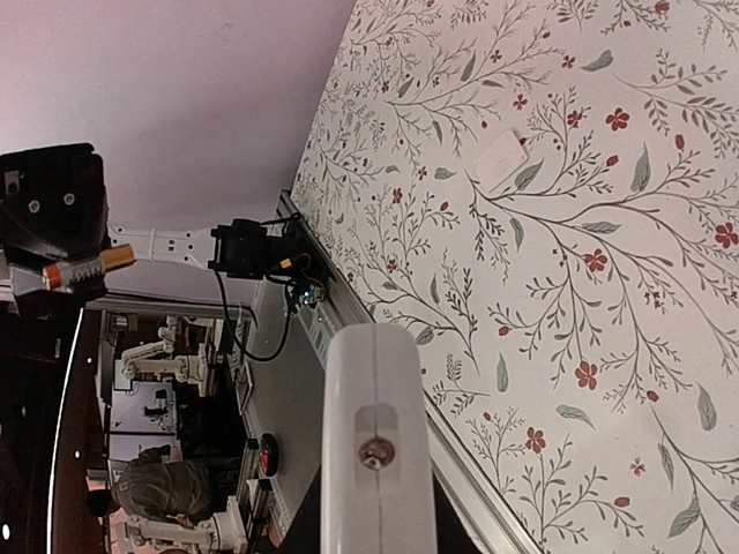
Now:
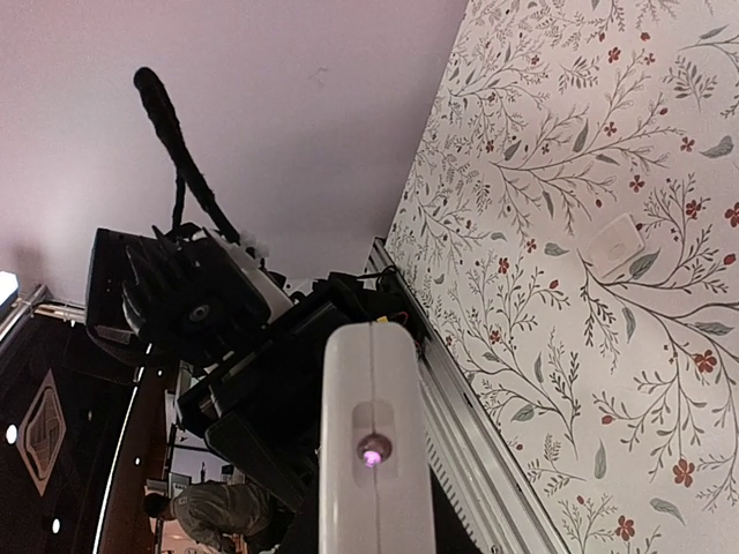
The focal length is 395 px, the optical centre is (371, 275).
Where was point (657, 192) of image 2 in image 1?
[539, 107]
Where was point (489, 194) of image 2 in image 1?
[383, 131]
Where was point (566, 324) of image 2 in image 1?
[457, 243]
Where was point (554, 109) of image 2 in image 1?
[445, 44]
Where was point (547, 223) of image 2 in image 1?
[437, 149]
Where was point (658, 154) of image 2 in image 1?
[540, 73]
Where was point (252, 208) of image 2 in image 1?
[159, 166]
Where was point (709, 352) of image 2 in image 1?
[599, 251]
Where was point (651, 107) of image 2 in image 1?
[535, 33]
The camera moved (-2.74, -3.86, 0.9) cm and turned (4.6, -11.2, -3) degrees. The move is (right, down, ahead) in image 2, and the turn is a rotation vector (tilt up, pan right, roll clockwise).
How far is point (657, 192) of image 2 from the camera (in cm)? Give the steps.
In image 1: (539, 107)
Lens distortion: too large to triangulate
Estimated depth ≈ 23.8 cm
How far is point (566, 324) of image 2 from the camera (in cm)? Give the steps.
In image 1: (457, 243)
Lens distortion: too large to triangulate
Estimated depth ≈ 31.1 cm
